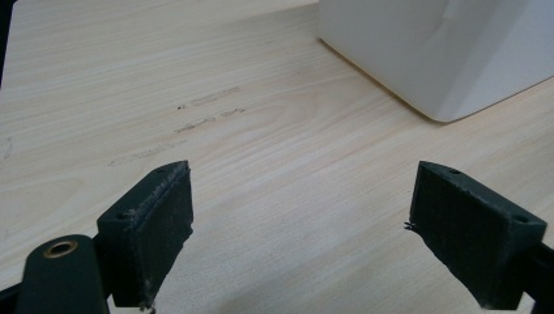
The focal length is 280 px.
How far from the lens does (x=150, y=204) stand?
7.1 centimetres

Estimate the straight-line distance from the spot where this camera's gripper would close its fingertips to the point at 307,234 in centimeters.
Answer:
5.3

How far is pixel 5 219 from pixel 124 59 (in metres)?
0.17

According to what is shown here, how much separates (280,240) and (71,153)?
15.4 centimetres

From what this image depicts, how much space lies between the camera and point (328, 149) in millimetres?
193

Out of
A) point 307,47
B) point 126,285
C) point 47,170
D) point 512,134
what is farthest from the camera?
point 307,47

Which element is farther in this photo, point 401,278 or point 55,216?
point 55,216

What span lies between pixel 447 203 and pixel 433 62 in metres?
0.14

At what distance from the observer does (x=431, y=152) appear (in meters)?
0.19

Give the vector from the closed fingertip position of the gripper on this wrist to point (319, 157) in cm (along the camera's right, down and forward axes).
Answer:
(1.8, -0.7, 7.5)

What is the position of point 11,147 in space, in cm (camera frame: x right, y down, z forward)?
(-18.5, -0.7, 19.5)

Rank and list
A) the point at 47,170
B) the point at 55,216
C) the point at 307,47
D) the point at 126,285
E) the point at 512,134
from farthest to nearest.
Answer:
1. the point at 307,47
2. the point at 512,134
3. the point at 47,170
4. the point at 55,216
5. the point at 126,285

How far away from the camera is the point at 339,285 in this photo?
13.6 centimetres

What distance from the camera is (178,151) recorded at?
19.3 cm

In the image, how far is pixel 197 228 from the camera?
156 mm

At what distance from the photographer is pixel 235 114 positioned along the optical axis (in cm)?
21.6

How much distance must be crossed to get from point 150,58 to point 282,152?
174 mm

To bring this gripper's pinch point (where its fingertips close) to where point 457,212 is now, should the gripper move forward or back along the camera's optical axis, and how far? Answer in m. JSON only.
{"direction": "back", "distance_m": 0.034}

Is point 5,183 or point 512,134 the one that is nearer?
point 5,183

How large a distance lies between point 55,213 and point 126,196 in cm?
12.8

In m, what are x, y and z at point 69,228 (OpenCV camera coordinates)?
(-0.114, 0.039, 0.155)

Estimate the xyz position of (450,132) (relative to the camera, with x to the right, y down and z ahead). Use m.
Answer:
(0.124, -0.018, 0.203)

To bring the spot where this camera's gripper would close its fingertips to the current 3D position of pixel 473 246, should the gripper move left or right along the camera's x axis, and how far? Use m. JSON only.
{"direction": "right", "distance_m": 0.042}

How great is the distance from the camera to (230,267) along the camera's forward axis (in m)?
0.14

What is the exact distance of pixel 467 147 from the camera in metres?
0.19

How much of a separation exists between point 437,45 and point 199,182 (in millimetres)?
174

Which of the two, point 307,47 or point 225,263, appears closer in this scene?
point 225,263
